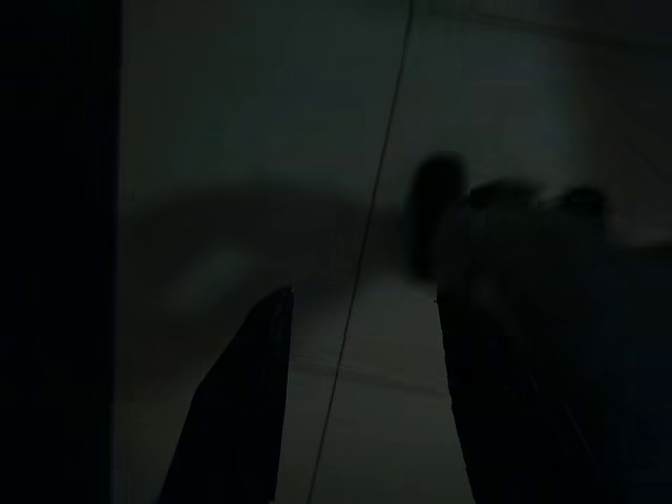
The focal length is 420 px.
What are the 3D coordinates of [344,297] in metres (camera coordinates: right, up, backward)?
(0.013, -0.071, -0.663)

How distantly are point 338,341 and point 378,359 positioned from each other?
0.237 feet

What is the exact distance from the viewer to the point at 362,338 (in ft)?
2.240

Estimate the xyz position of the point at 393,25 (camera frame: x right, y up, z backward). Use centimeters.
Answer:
(7.7, 30.6, -56.3)

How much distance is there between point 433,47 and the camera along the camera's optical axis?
0.566m

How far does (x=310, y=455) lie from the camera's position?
73.5 cm

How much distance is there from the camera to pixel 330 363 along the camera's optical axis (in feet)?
2.287

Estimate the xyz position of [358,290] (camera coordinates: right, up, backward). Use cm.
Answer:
(3.5, -5.9, -65.8)

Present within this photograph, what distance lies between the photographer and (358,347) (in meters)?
0.687

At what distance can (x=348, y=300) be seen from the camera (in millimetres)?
666

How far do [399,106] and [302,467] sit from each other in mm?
620

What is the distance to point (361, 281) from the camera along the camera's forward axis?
25.68 inches

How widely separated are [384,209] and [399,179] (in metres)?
0.049

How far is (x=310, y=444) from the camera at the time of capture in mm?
732

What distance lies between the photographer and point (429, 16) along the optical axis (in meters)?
0.557
